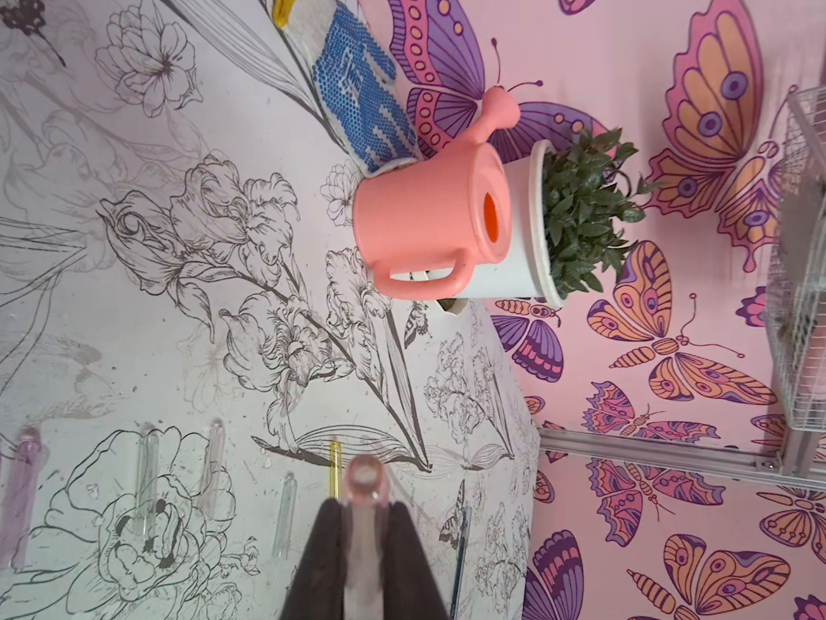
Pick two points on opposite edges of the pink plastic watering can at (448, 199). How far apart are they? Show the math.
Actual size ≈ 10.4 cm
Edge pixels: (421, 161), (495, 263)
Apparent size = √((495 - 421)² + (263 - 161)²) = 126 px
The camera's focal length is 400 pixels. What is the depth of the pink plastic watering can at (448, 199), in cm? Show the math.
Distance from the camera = focal length · actual size / apparent size = 400 · 10.4 / 126 = 33.0 cm
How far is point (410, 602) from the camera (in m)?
0.064
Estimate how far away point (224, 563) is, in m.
0.247
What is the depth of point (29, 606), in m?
0.172
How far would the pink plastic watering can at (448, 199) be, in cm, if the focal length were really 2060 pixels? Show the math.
Distance from the camera = focal length · actual size / apparent size = 2060 · 10.4 / 126 = 170.0 cm
